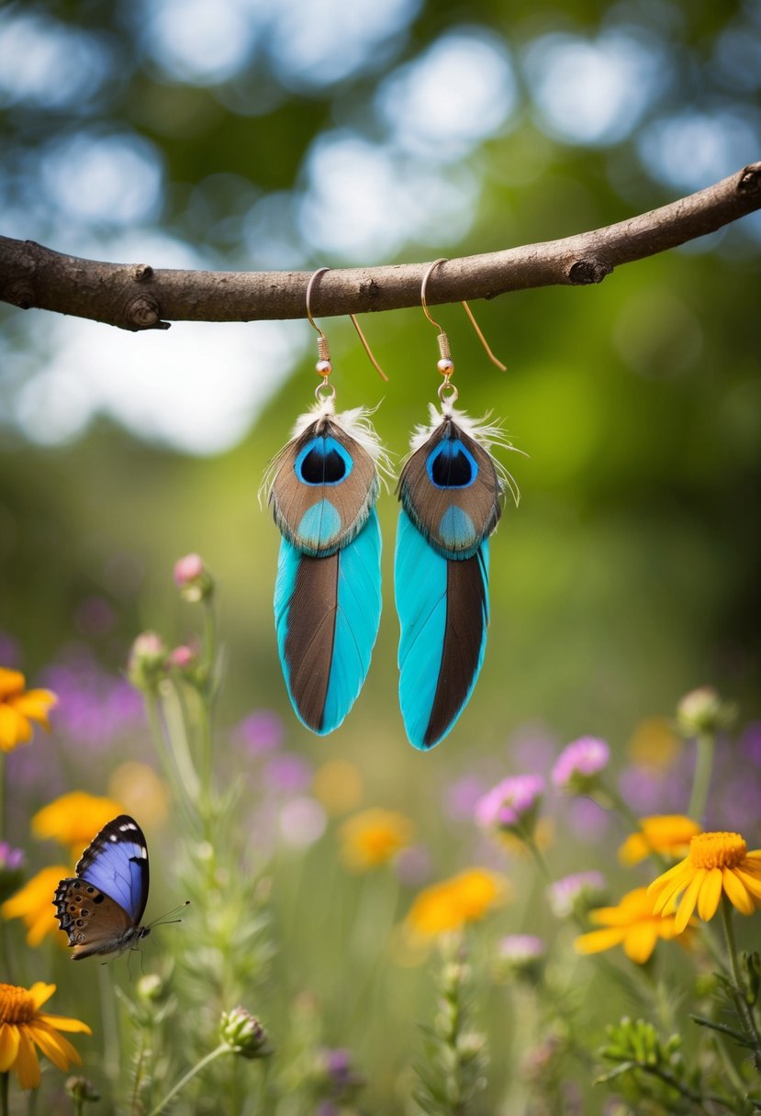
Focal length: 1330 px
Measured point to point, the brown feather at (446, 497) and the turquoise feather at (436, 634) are 2.6 cm apart.
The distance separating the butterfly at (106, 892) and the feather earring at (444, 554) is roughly 8.5 cm.
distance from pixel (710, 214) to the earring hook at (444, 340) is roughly 5.9 cm
